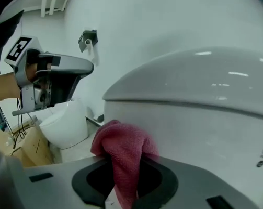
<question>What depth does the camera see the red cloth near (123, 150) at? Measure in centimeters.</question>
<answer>7.7 centimeters</answer>
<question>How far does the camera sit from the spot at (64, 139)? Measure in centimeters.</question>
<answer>72.8 centimeters</answer>
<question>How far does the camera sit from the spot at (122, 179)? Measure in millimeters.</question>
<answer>69 millimeters</answer>
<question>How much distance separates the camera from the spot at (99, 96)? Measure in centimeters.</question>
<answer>78.6 centimeters</answer>
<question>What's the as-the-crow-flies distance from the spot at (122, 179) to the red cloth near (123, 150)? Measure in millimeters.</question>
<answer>40 millimeters</answer>
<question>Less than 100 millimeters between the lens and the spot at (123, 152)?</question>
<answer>yes</answer>
